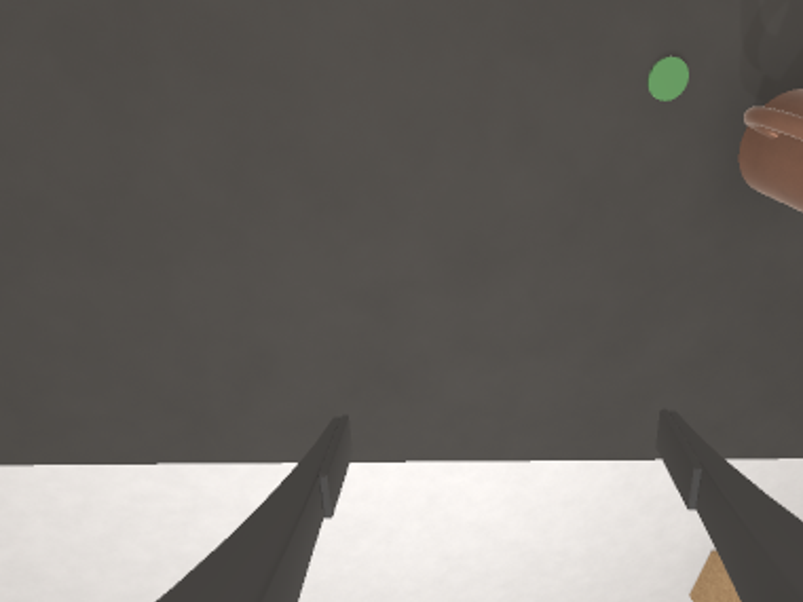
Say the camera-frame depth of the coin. around 30.2cm
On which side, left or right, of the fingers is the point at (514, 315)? right
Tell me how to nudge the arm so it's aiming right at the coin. right: 10.8cm, up: 11.3cm
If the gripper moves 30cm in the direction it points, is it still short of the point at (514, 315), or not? no
